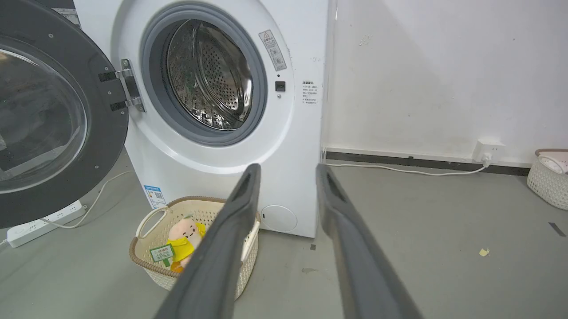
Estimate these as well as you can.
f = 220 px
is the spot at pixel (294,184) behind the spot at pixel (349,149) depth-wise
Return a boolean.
False

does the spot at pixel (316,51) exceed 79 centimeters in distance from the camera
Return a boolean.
False

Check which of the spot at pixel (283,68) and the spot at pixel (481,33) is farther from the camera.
spot at pixel (481,33)

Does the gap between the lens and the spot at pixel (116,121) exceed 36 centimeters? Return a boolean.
True

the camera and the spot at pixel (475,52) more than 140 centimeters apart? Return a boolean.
False

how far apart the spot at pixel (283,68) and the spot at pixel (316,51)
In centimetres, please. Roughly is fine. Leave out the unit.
8

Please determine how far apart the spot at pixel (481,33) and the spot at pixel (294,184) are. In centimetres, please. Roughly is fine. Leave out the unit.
85

